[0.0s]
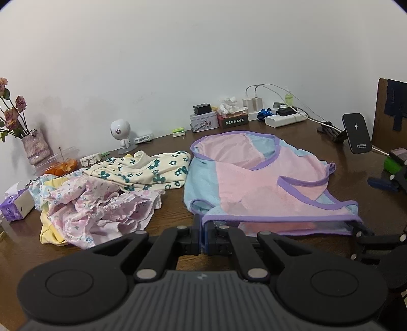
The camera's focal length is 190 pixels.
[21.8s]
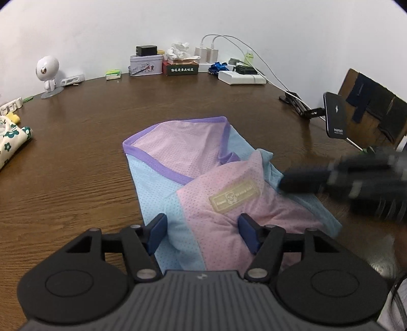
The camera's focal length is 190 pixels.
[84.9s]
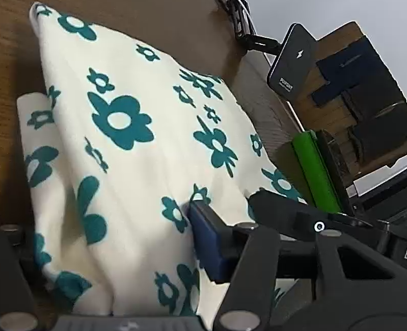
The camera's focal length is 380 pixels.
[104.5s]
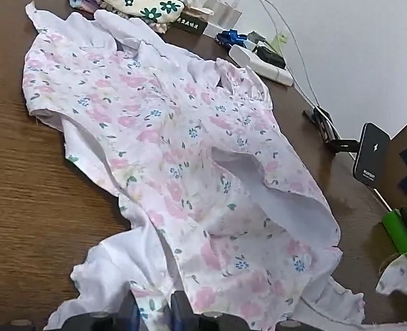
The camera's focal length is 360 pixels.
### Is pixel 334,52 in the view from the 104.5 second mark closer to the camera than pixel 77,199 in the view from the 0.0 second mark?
No

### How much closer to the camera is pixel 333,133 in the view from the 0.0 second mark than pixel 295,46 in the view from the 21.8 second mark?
22.4 cm

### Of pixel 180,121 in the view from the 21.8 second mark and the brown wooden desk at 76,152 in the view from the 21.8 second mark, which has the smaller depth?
The brown wooden desk at 76,152 in the view from the 21.8 second mark

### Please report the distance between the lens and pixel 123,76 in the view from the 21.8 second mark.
52.3 cm

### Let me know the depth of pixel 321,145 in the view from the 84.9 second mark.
46.3 cm

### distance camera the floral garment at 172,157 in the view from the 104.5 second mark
29.1 cm

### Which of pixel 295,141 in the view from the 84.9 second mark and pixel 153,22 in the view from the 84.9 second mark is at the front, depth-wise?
Pixel 153,22 in the view from the 84.9 second mark

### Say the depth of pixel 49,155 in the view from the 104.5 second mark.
24.9 cm

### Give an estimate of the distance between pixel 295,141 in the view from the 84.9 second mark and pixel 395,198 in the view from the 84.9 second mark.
91.8 cm

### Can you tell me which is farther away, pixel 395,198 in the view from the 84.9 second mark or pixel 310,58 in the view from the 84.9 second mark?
Pixel 395,198 in the view from the 84.9 second mark

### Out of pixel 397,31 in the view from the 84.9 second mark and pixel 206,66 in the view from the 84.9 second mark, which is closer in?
Pixel 206,66 in the view from the 84.9 second mark

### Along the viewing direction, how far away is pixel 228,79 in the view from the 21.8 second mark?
49.9 cm

